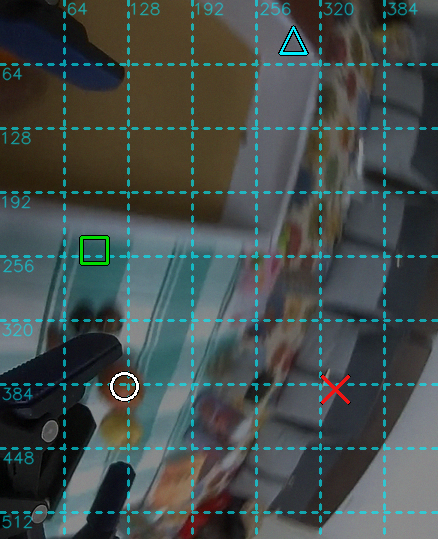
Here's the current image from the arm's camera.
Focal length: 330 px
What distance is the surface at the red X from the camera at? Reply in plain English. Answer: Around 130.6 cm.
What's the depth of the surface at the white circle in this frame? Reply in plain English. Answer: Somewhere near 40.8 cm.
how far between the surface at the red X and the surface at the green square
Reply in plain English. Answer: Roughly 126.8 cm in a straight line.
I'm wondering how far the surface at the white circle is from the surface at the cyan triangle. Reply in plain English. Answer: About 52.5 cm, straight-line.
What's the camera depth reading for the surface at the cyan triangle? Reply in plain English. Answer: Somewhere near 37.0 cm.
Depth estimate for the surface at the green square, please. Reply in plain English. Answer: It's roughly 36.4 cm from the lens.
